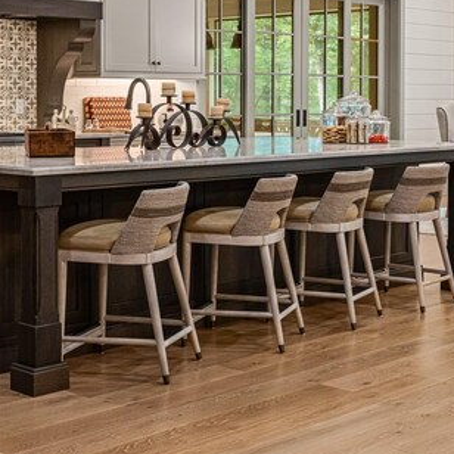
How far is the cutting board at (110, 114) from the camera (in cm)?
791.0
